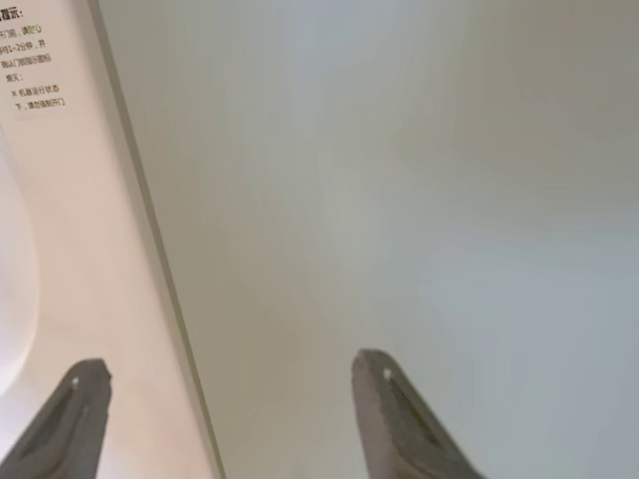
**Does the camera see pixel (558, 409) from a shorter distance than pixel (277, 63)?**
no

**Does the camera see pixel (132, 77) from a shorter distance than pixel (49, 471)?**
no

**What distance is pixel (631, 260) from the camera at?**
approx. 27 centimetres

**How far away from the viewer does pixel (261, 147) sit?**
approx. 28 centimetres

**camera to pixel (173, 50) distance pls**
approx. 26 centimetres

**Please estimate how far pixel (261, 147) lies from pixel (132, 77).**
approx. 7 centimetres

